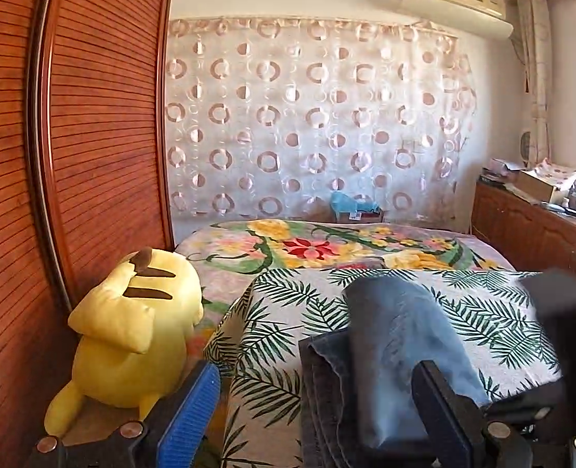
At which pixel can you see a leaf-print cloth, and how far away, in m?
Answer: (271, 456), 0.21 m
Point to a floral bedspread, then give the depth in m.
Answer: (334, 243), 1.27 m
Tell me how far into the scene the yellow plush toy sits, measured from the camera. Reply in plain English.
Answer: 0.42 m or so.
